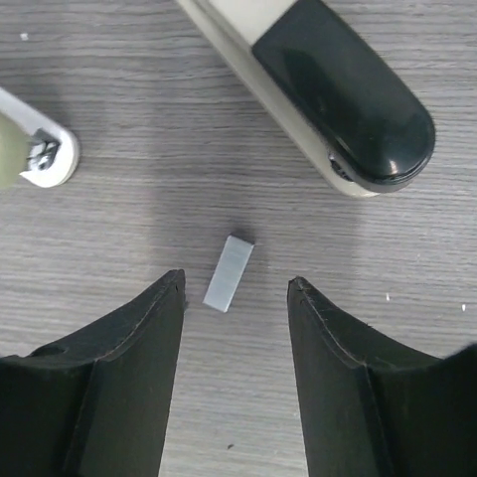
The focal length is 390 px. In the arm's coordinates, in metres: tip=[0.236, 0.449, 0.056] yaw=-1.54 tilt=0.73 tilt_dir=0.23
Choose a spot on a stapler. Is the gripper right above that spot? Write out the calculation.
Stapler: at (358, 123)
Where the gripper would land: (247, 266)
Gap right in the picture ≈ 0.040 m
Gap up in the picture ≈ 0.057 m
Picture right, in the arm's axes = (cos(yaw), sin(yaw)) = (cos(-1.54), sin(-1.54)) = (0.031, -1.000)
Picture up, in the arm's axes = (-sin(yaw), cos(yaw)) = (1.000, 0.031)
Move = gap right * picture right + gap up * picture up = 0.040 * (0.031, -1.000) + 0.057 * (1.000, 0.031) = (0.058, -0.038) m
Goal = tip + move = (0.236, 0.449) + (0.058, -0.038) = (0.294, 0.411) m
Length of the move = sqrt(0.058^2 + (-0.038)^2) = 0.069 m
Lined up (within 0.02 m)? 0.069 >= 0.02, so no
